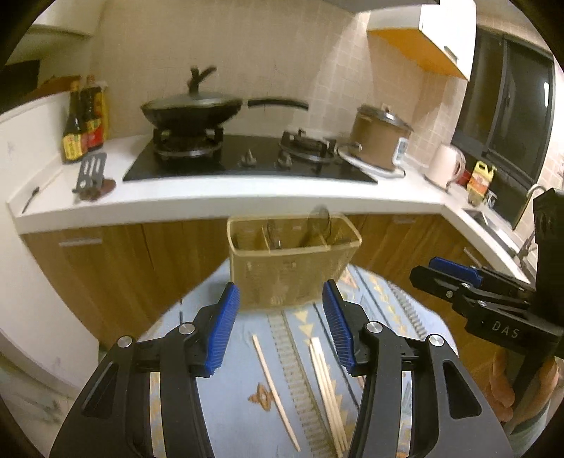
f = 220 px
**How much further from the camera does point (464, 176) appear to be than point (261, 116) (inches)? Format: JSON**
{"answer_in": 5.4}

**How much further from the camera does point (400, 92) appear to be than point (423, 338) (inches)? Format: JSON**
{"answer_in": 24.4}

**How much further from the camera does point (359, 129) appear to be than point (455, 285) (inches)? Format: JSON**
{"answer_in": 27.4}

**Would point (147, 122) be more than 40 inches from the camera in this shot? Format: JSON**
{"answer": false}

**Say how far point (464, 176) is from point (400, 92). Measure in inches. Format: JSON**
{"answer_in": 26.6}

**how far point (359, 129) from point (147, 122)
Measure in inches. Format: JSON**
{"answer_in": 35.6}

